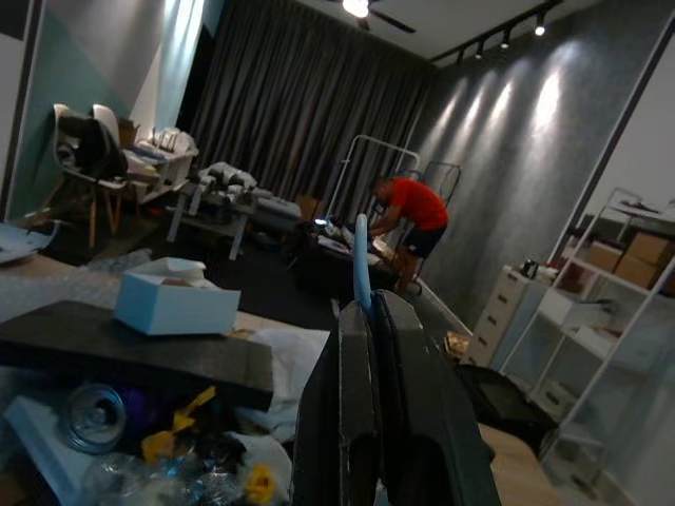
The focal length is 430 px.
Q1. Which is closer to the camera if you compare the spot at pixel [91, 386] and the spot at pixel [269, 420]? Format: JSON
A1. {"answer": "spot at pixel [91, 386]"}

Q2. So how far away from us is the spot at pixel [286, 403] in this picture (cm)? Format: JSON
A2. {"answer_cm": 45.4}

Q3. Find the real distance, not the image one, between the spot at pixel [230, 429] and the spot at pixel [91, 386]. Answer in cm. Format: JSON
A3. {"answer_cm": 12.1}

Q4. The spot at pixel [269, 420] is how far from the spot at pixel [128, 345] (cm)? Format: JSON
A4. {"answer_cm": 15.0}

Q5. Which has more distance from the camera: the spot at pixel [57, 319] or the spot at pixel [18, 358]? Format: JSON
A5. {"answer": "spot at pixel [57, 319]"}

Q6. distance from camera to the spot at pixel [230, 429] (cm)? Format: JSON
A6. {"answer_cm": 38.2}

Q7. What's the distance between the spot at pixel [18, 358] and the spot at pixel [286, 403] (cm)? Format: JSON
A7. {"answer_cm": 24.3}

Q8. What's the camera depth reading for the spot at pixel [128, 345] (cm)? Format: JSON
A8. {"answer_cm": 38.1}

